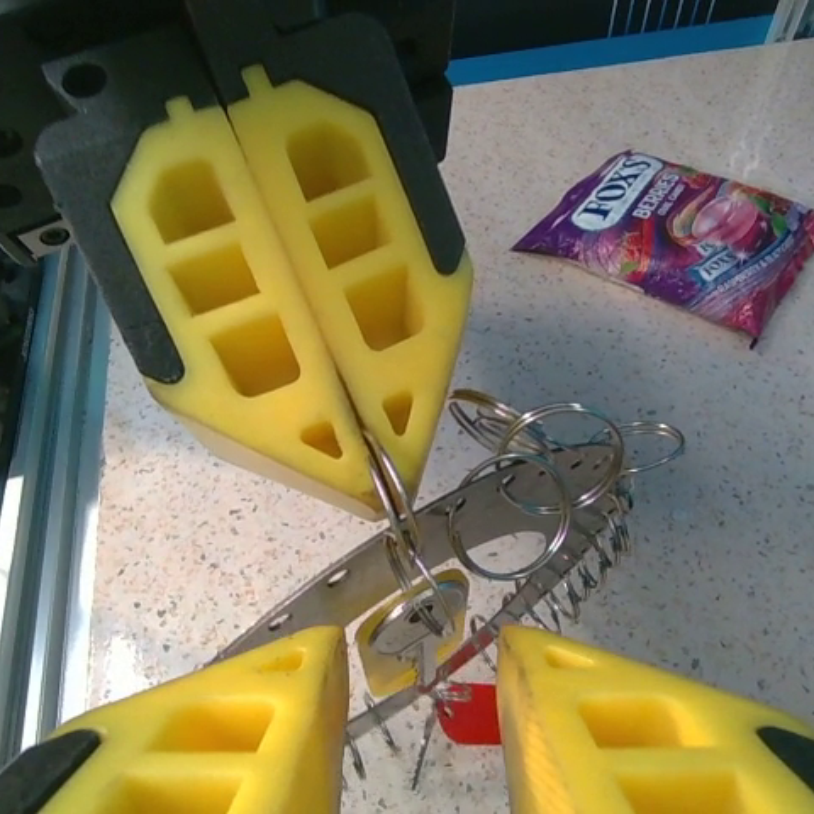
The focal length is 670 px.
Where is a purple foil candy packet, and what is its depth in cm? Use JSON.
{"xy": [718, 246], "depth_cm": 40.3}
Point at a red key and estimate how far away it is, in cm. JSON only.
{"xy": [468, 713], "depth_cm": 26.7}
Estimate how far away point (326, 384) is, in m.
0.096
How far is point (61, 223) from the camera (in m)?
0.134
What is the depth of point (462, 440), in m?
0.355
